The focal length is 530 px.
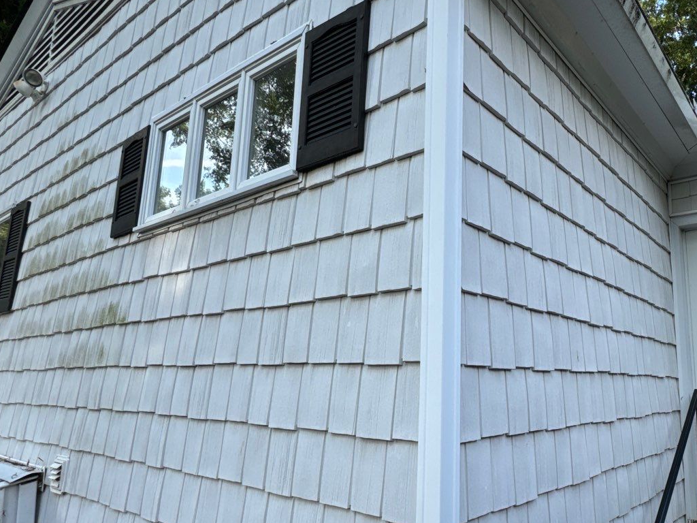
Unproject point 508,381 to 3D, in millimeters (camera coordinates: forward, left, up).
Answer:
(1896, -607, -450)

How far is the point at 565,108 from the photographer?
2619 mm

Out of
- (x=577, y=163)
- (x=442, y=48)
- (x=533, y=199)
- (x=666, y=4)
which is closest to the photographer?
(x=442, y=48)

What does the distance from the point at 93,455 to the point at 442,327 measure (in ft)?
8.78

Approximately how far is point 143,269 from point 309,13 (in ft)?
5.64

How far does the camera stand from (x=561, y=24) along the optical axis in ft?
8.30

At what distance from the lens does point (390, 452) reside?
1.71 m

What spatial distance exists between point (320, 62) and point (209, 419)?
5.54ft

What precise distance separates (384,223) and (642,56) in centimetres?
190

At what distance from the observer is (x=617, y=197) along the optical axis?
2.97m

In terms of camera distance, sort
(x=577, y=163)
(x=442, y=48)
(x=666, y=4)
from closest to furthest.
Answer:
(x=442, y=48), (x=577, y=163), (x=666, y=4)

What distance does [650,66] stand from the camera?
2.74 metres

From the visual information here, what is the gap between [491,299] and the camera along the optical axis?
1.88 metres

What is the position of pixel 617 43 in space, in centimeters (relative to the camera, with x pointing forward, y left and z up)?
(260, -141, 114)

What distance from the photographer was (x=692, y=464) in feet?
10.7

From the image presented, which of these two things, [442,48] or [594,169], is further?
[594,169]

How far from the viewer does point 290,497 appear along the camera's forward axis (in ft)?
6.75

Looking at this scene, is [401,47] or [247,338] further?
[247,338]

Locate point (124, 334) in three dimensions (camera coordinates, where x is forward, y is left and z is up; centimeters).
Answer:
(340, 123, -44)

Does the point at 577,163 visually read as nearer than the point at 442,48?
No

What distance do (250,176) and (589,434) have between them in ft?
6.76

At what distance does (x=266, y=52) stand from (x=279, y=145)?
0.51 meters

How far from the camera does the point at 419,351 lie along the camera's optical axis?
1680 millimetres
